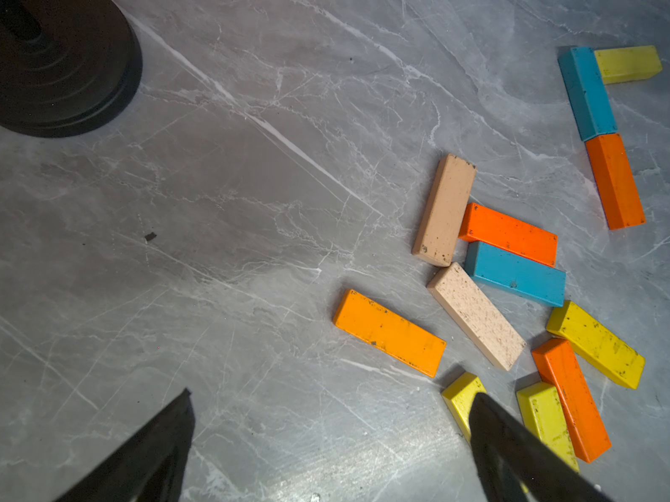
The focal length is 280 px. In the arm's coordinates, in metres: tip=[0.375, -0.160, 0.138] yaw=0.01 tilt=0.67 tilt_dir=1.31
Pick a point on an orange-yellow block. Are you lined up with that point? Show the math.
Orange-yellow block: at (363, 319)
Where the gripper would land, going straight down: (301, 351)
Error right in the image ~ 0.044 m
Error up in the image ~ 0.022 m
Image right, in the arm's axes = (cos(yaw), sin(yaw)) = (cos(0.01), sin(0.01)) = (1.000, 0.010)
Image up, in the arm's axes = (-sin(yaw), cos(yaw)) = (-0.010, 1.000)
Move = error right * image right + error up * image up = 0.044 * (1.000, 0.010) + 0.022 * (-0.010, 1.000) = (0.044, 0.022) m
New position = tip + move = (0.375, -0.160) + (0.044, 0.022) = (0.419, -0.138) m
Distance to move = sqrt(0.044**2 + 0.022**2) = 0.049 m
Lined up (within 0.02 m)? 0.049 >= 0.02, so no
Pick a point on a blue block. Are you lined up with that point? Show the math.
Blue block: at (493, 266)
Where the gripper would land, going straight down: (301, 351)
Error right in the image ~ 0.159 m
Error up in the image ~ 0.060 m
Image right, in the arm's axes = (cos(yaw), sin(yaw)) = (cos(0.01), sin(0.01)) = (1.000, 0.010)
Image up, in the arm's axes = (-sin(yaw), cos(yaw)) = (-0.010, 1.000)
Move = error right * image right + error up * image up = 0.159 * (1.000, 0.010) + 0.060 * (-0.010, 1.000) = (0.158, 0.062) m
New position = tip + move = (0.375, -0.160) + (0.158, 0.062) = (0.533, -0.098) m
Distance to move = sqrt(0.158**2 + 0.062**2) = 0.170 m
Lined up (within 0.02 m)? 0.170 >= 0.02, so no
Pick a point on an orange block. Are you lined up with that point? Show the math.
Orange block: at (558, 366)
Where the gripper would land, going straight down: (301, 351)
Error right in the image ~ 0.214 m
Error up in the image ~ -0.017 m
Image right, in the arm's axes = (cos(yaw), sin(yaw)) = (cos(0.01), sin(0.01)) = (1.000, 0.010)
Image up, in the arm's axes = (-sin(yaw), cos(yaw)) = (-0.010, 1.000)
Move = error right * image right + error up * image up = 0.214 * (1.000, 0.010) + (-0.017) * (-0.010, 1.000) = (0.214, -0.015) m
New position = tip + move = (0.375, -0.160) + (0.214, -0.015) = (0.589, -0.175) m
Distance to move = sqrt(0.214**2 + (-0.015)**2) = 0.215 m
Lined up (within 0.02 m)? 0.215 >= 0.02, so no
